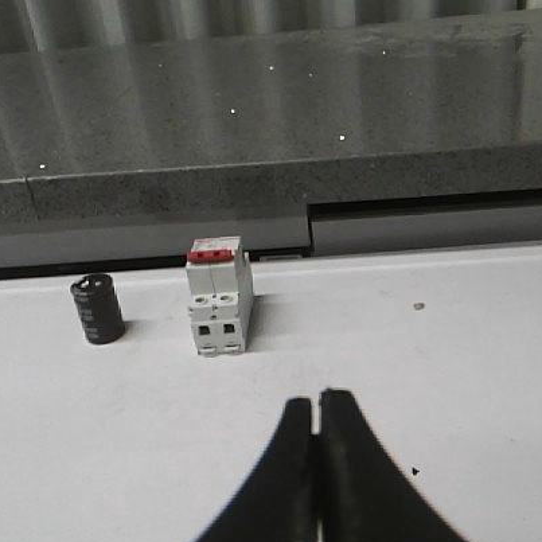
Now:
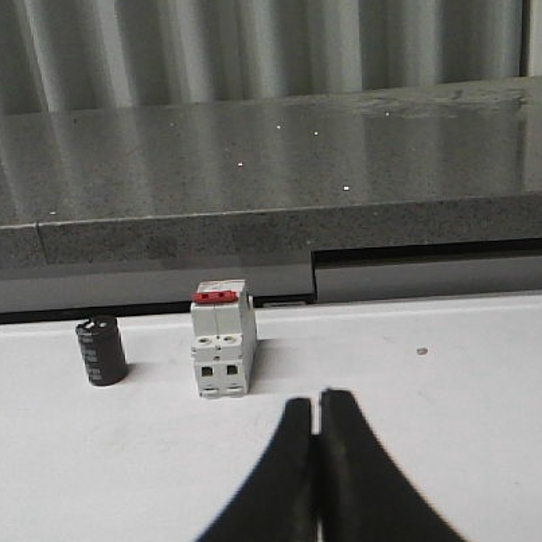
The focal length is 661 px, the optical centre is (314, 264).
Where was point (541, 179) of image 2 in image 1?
[541, 127]
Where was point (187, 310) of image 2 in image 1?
[183, 265]
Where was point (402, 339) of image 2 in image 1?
[399, 294]
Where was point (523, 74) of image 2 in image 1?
[523, 6]
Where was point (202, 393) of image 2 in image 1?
[200, 351]
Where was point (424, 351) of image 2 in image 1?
[421, 306]
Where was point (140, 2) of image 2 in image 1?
out of view
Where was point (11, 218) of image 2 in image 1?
[1, 171]
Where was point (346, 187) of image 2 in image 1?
[341, 136]
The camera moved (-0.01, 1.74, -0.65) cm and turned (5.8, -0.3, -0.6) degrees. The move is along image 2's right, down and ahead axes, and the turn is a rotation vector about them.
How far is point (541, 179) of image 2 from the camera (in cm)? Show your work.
In image 1: (541, 127)
Lens distortion: small
Corrected for the turn = (541, 127) rotated by (-5.8, 0.3, 0.6) degrees = (542, 198)
Shift in y = 198 - 179 = 19 px
Pixels from centre = 198 - 264 = -66 px
Depth = (focal length · move down - pixels from centre · move ahead) / shift = (661 · 1.74 - (-66) · (-0.65)) / 19 = (1150.14 - 42.9) / 19 = 1107.24 / 19 = 58.3 cm
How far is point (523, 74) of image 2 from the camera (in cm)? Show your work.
In image 1: (523, 6)
Lens distortion: small
Corrected for the turn = (523, 6) rotated by (-5.8, 0.3, 0.6) degrees = (522, 82)
Shift in y = 82 - 74 = 8 px, too small to triangulate
Depth ≈ 109.4 cm
